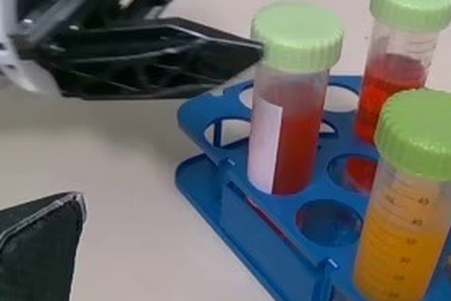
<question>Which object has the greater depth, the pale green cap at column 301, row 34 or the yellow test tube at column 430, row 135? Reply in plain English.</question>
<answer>The pale green cap is the farther one.</answer>
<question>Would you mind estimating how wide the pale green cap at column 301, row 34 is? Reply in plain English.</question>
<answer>It measures about 33 millimetres.</answer>
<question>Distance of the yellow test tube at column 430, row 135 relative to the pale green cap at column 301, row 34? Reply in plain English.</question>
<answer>It comes to 66 millimetres.</answer>
